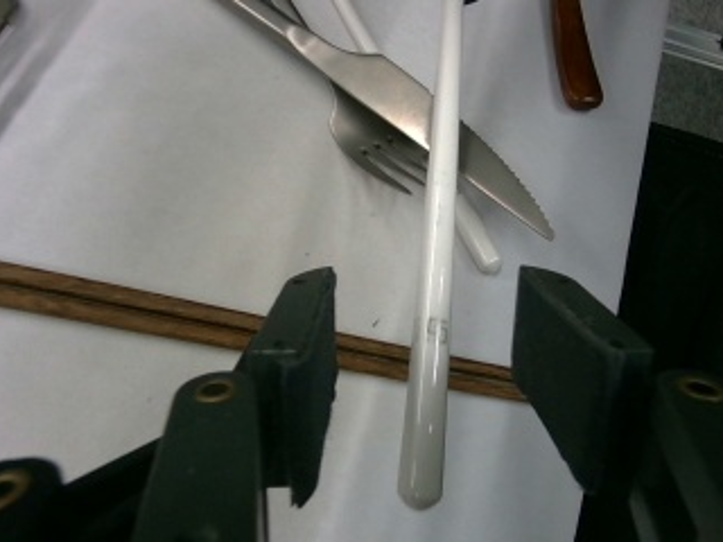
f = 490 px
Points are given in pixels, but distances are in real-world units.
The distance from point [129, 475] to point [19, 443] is 12.0 centimetres.
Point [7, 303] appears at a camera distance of 16.6 centimetres.
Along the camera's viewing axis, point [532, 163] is 19.4 centimetres out.
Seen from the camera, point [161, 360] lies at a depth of 16.6 centimetres.
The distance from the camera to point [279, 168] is 18.9 centimetres.
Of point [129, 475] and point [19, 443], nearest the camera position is point [129, 475].
